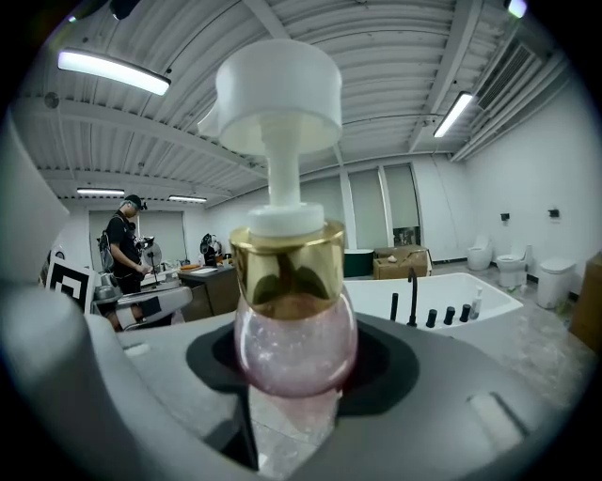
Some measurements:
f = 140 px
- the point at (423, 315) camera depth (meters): 0.96
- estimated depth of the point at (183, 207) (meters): 4.69
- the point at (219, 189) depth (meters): 4.16
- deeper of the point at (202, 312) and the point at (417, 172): point at (417, 172)
